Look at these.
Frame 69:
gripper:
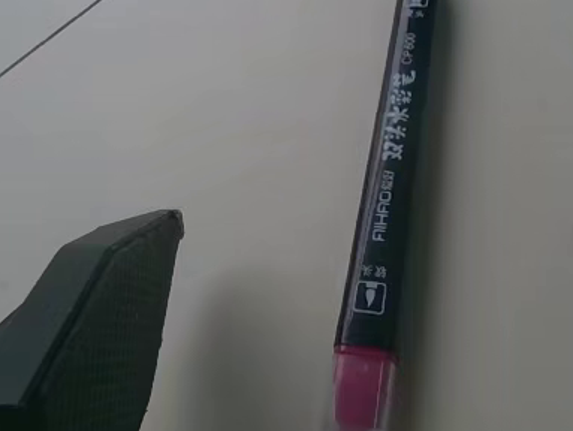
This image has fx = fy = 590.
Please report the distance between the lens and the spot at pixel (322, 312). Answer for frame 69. about 10.8 cm
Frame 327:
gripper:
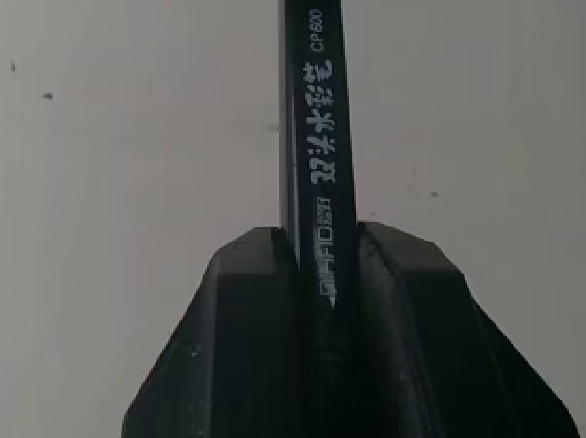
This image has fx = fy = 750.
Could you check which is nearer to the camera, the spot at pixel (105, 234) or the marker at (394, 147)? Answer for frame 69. the spot at pixel (105, 234)
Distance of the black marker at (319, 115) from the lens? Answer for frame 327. about 9.8 cm
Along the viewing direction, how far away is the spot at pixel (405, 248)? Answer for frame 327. about 8.2 cm
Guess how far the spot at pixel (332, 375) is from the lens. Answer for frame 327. about 8.3 cm
